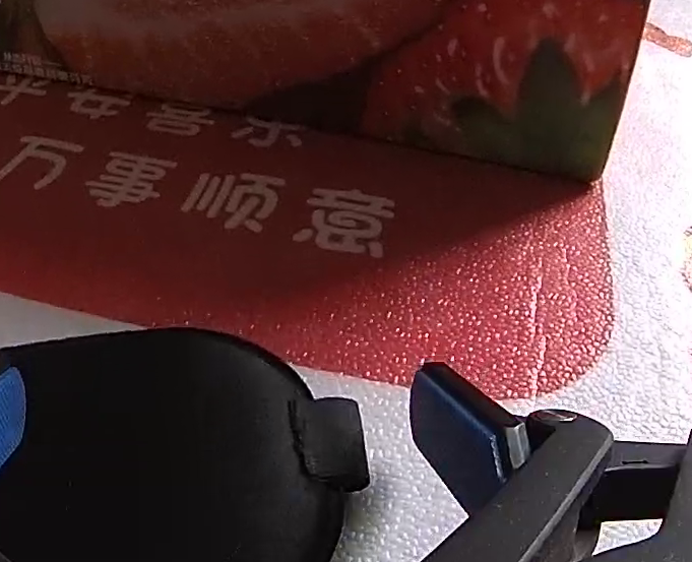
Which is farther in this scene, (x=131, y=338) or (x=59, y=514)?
(x=131, y=338)

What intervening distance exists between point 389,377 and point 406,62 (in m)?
0.11

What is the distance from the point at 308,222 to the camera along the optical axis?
0.23m

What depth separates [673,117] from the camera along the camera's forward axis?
0.29m

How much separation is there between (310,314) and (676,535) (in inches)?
5.73

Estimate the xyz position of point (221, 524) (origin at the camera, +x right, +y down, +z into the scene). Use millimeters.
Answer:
(-23, 47, 140)

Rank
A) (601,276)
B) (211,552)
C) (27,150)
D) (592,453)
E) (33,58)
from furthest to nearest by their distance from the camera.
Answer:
(33,58) → (27,150) → (601,276) → (211,552) → (592,453)

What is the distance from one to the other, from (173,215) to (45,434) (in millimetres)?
99

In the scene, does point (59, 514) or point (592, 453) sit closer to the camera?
point (592, 453)

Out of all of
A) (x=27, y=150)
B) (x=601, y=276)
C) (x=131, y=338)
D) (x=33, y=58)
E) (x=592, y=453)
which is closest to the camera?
(x=592, y=453)

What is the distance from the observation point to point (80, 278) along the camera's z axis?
0.21 m

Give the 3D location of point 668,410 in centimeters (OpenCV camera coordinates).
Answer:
(8.7, 3.6, 18.8)

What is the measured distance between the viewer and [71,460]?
14.5cm

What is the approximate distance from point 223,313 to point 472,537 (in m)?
0.14

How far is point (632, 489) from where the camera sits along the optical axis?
94 mm

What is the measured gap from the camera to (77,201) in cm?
23.4

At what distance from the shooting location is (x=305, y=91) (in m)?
0.26

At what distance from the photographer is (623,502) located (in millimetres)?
94

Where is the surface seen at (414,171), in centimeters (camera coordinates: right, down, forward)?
(2.3, -3.7, 25.5)

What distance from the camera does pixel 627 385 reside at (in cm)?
19.4

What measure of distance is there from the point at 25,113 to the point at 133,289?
0.355 ft

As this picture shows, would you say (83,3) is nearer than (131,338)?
No

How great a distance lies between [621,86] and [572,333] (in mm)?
82
